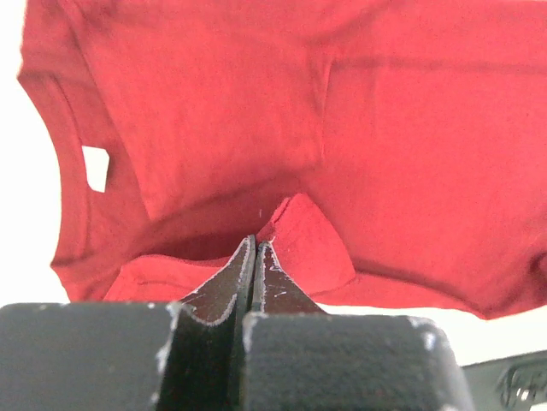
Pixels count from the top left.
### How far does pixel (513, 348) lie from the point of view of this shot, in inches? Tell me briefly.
18.7 in from the camera.

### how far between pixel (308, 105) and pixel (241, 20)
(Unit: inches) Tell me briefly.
About 3.9 in apart.

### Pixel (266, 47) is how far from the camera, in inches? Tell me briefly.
Around 12.2 in.

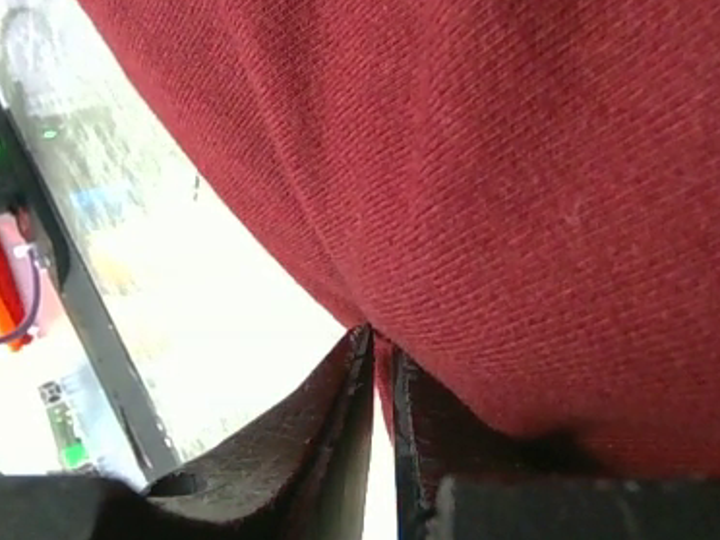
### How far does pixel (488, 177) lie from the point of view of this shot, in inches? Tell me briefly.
3.1 in from the camera.

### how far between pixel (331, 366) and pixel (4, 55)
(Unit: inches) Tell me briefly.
About 18.0 in apart.

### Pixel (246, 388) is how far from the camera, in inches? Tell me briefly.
Around 11.2 in.

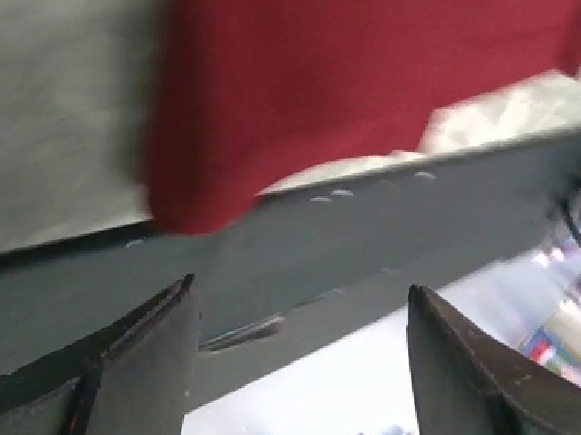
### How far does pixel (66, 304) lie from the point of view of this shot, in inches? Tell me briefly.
6.8 in from the camera.

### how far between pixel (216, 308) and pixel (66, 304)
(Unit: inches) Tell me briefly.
About 2.5 in apart.

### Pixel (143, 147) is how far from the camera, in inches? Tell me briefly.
Around 5.9 in.

